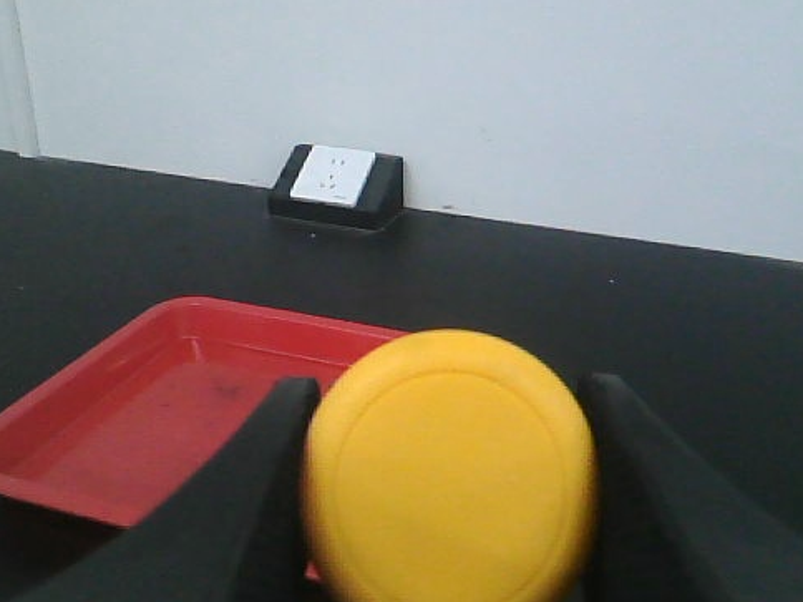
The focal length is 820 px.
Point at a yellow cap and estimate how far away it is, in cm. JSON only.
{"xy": [450, 461], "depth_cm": 10.4}
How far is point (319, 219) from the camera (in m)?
1.00
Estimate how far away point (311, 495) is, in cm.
10.2
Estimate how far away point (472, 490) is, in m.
0.10
